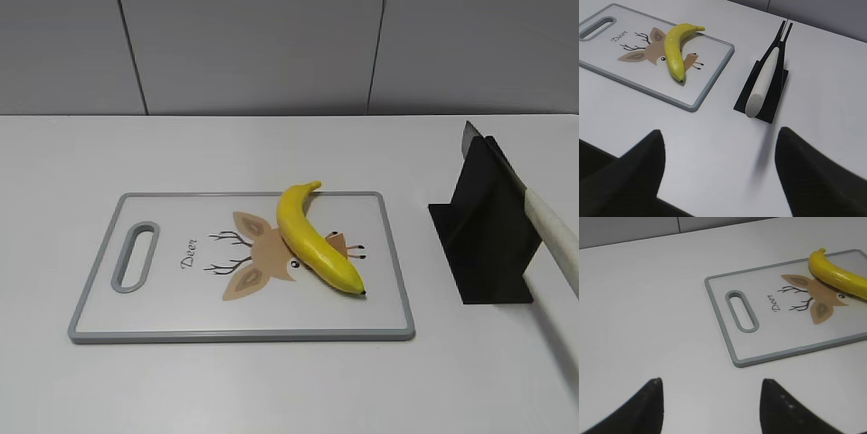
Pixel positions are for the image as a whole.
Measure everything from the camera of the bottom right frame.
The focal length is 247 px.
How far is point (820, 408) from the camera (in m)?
0.346
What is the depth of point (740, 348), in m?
0.407
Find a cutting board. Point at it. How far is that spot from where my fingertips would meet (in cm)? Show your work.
Where the fingertips would meet: pixel (711, 398), depth ≈ 12.0 cm
Cutting board: pixel (756, 344), depth ≈ 41.1 cm
Ahead = object depth − fingertip depth = 41.1 − 12.0 = 29.1 cm
Right of the fingertips ≈ 8.0 cm
Down from the fingertips ≈ -1.0 cm
Straight-line distance = √(ahead² + right² + down²) = √(29.1² + 8.0² + (-1.0)²) = 30.2 cm
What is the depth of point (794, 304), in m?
0.465
